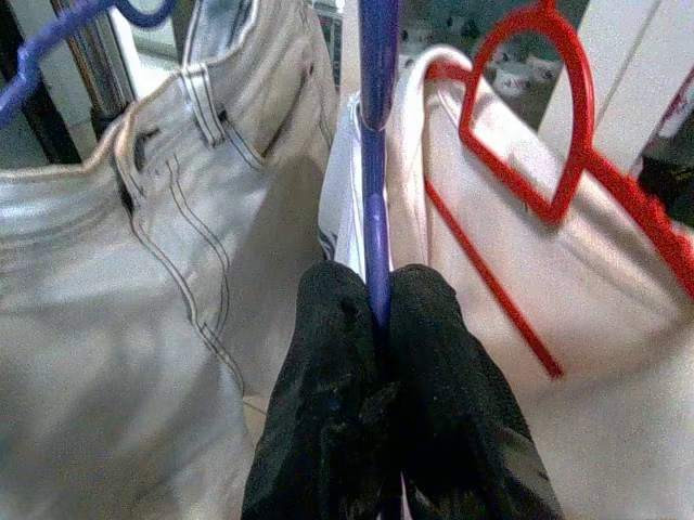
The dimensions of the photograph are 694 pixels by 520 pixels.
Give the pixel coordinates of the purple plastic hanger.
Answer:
[376, 152]

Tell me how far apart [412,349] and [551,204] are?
10.5cm

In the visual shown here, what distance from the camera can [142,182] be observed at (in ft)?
0.677

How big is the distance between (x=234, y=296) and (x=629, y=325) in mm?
229

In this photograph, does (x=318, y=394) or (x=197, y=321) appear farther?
(x=197, y=321)

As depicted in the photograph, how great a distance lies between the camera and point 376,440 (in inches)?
2.43

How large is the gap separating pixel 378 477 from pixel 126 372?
22.1 centimetres

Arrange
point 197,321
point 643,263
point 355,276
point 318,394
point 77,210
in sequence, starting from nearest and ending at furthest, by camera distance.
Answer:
point 318,394, point 355,276, point 643,263, point 77,210, point 197,321

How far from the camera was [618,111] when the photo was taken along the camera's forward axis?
1.658ft

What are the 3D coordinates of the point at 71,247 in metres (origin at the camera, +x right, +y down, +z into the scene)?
(-0.119, -0.003, 0.187)

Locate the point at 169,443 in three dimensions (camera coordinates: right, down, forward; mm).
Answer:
(-120, 127, 291)

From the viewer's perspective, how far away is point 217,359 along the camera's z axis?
0.979 feet

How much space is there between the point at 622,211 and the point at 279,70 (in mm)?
221

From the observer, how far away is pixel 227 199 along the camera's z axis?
266mm

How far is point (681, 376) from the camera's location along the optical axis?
11.0cm

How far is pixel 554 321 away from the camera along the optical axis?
0.503 feet

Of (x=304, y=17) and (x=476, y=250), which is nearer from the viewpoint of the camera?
(x=476, y=250)

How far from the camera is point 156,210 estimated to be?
223 millimetres
